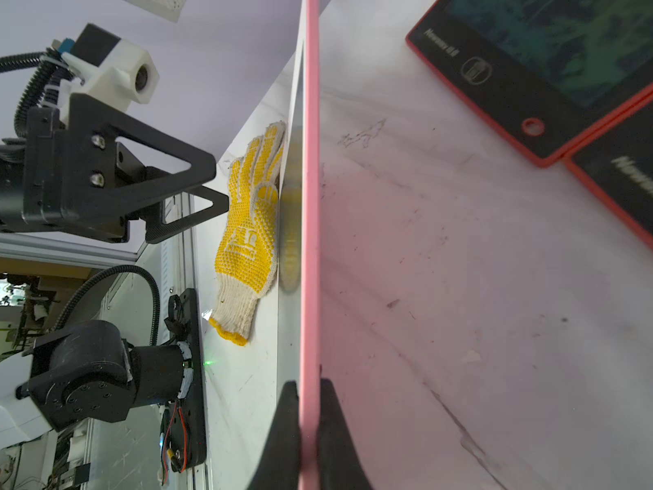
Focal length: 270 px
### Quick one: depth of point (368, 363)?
19.0 centimetres.

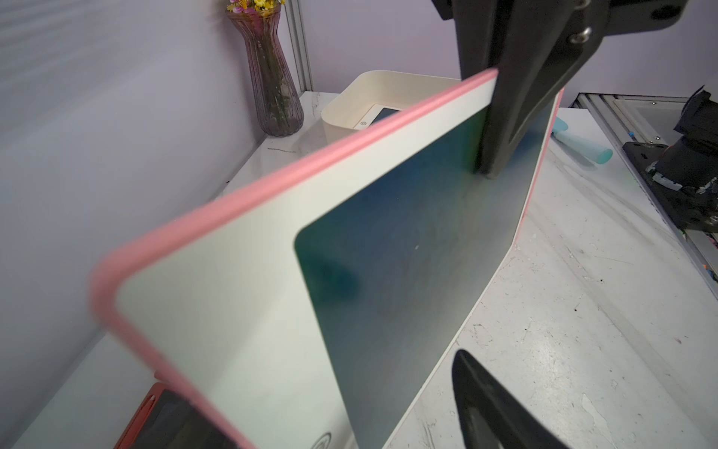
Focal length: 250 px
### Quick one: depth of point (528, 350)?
27.3 centimetres.

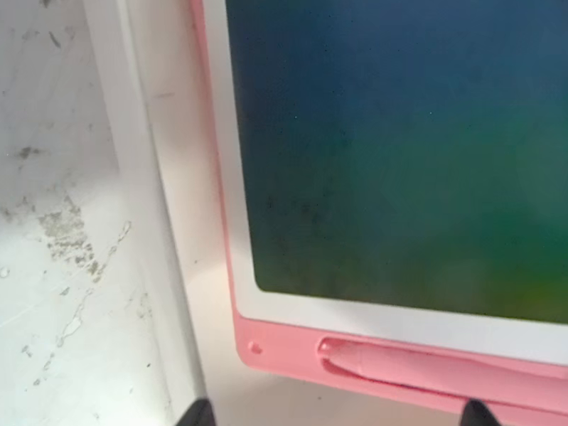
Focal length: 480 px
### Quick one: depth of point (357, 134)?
11.4 centimetres.

